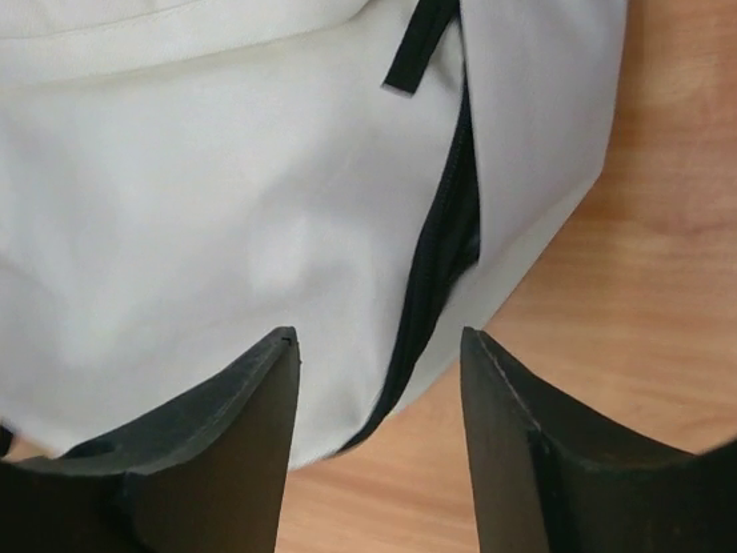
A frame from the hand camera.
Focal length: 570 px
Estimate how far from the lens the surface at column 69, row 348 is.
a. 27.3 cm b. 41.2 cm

a

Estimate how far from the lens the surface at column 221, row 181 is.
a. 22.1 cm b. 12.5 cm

a

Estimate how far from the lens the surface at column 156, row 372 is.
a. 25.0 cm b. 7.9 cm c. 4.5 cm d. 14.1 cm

a

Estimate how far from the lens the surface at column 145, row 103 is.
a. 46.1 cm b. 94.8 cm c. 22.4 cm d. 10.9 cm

c

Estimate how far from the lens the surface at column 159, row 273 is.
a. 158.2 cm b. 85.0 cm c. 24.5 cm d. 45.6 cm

c

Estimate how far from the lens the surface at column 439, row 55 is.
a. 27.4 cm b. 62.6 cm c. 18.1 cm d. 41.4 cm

c

